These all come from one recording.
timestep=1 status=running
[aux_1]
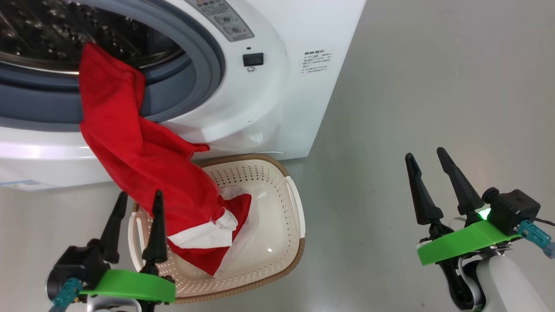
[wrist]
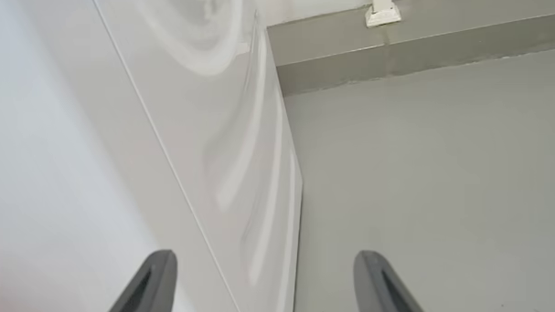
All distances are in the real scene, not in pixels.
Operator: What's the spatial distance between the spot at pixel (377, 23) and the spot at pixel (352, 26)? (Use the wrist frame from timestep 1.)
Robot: 5.8 centimeters
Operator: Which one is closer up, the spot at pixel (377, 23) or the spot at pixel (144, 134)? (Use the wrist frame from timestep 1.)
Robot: the spot at pixel (144, 134)
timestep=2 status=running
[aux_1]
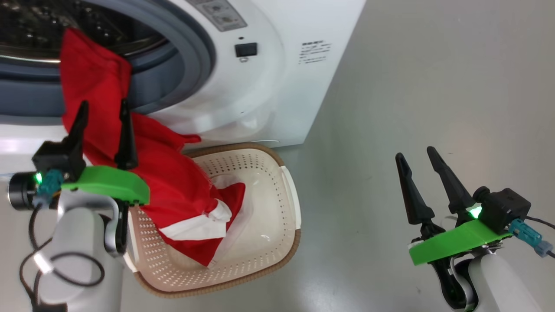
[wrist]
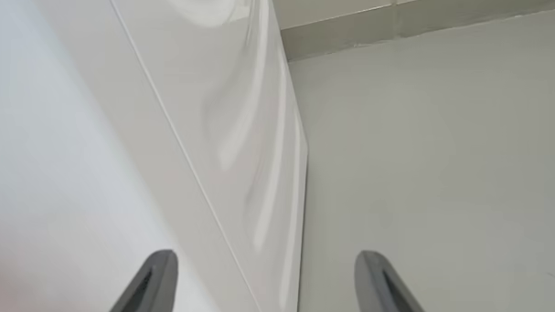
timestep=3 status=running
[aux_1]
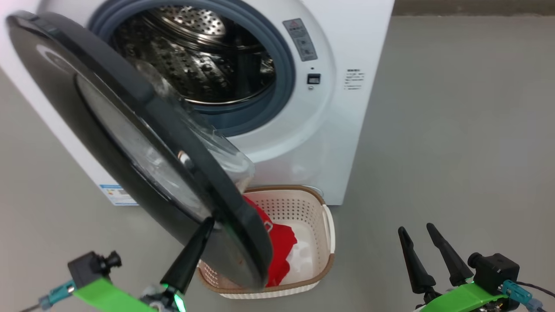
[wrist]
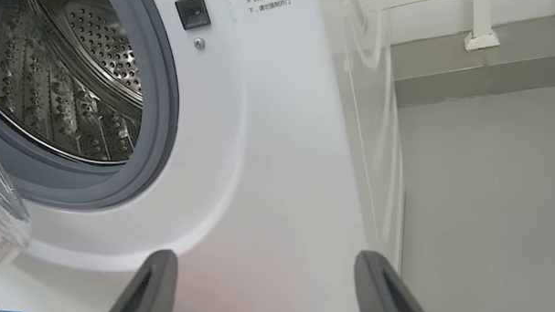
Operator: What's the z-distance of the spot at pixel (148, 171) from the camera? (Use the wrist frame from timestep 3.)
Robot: 43.1 centimeters
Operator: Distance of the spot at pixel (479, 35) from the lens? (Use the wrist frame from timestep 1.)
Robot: 90.2 centimeters
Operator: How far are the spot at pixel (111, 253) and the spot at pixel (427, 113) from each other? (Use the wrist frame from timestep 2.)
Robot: 60.0 centimeters
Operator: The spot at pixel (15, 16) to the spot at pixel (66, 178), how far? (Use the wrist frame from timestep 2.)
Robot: 8.0 centimeters
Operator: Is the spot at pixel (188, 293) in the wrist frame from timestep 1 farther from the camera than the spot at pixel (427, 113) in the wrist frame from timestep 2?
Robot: nope
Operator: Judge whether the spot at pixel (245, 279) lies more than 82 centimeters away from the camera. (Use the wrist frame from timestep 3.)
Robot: nope
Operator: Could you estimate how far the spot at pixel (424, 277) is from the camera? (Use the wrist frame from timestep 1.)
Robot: 54.9 centimeters
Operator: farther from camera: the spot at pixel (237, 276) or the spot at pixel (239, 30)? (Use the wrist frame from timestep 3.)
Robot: the spot at pixel (237, 276)
